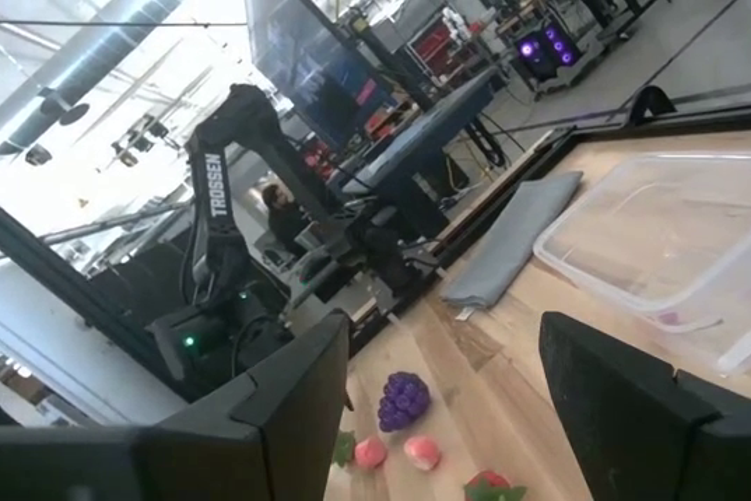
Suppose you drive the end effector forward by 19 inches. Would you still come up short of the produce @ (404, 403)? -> no
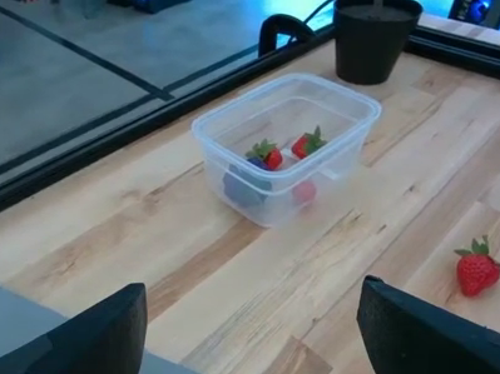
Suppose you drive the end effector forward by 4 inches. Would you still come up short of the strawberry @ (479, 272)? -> yes
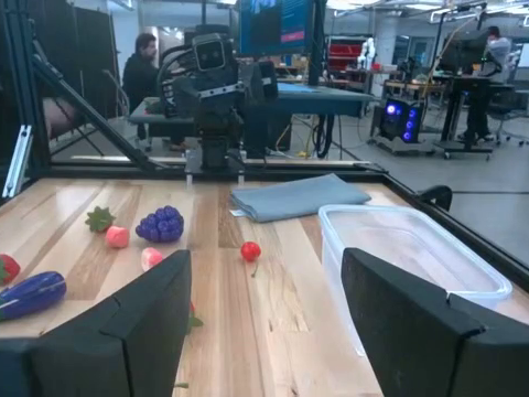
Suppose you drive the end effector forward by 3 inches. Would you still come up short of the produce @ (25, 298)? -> yes
